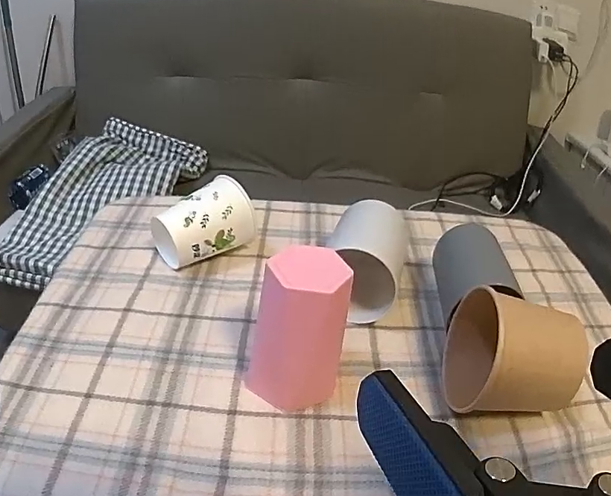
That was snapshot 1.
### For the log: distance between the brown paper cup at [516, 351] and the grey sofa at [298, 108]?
~86.5 cm

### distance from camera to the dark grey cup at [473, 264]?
35.3 cm, roughly.

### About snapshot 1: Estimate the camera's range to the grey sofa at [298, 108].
102.5 cm or so.

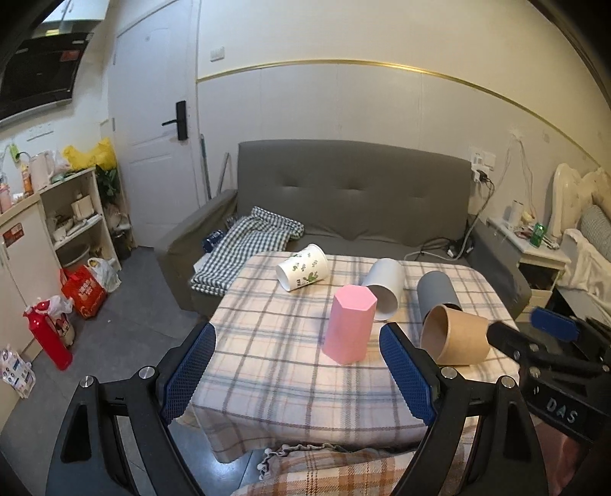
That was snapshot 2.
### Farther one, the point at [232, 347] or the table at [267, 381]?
The point at [232, 347] is further.

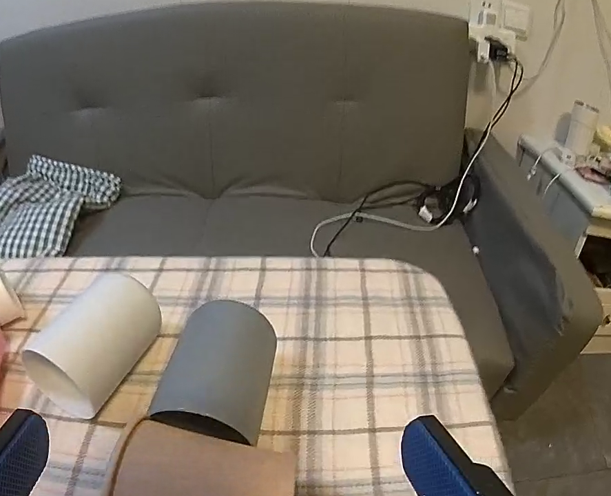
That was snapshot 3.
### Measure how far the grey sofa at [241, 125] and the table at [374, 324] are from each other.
Looks like 66.1 cm.

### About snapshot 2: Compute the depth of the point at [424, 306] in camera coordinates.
I'd estimate 32.8 cm.

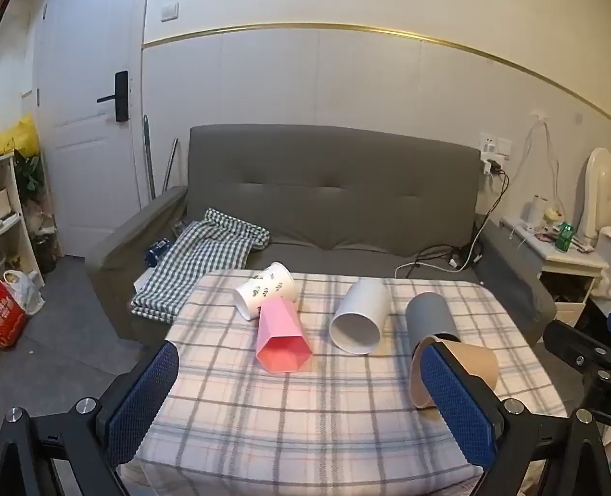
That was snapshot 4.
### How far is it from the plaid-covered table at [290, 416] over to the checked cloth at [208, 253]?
It comes to 69.9 cm.

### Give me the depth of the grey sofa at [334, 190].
The depth is 105.9 cm.

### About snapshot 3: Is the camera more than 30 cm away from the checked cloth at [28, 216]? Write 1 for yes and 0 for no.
1

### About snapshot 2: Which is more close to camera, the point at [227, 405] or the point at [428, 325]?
I'd say the point at [227, 405].

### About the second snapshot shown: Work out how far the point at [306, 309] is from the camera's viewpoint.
About 39.0 cm from the camera.

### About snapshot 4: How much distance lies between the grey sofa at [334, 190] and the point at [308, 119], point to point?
Somewhere around 31.0 cm.

